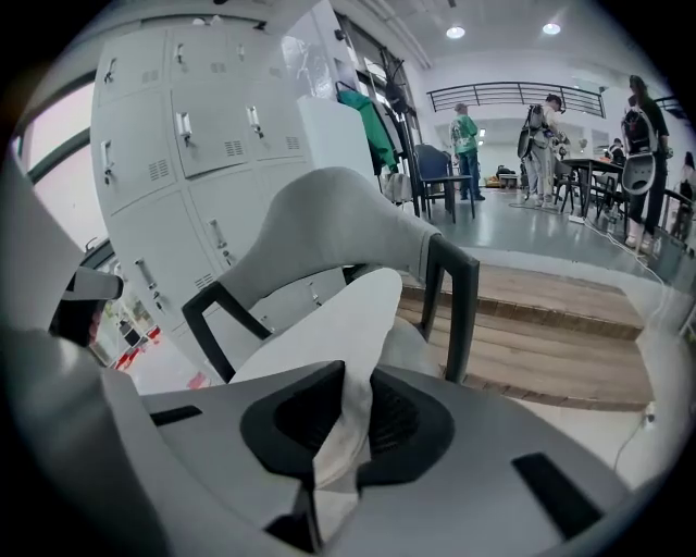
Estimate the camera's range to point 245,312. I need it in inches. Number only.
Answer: 15.7
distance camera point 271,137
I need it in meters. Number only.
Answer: 0.559
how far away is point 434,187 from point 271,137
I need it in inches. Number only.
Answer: 81.7
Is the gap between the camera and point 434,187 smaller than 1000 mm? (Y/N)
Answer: N
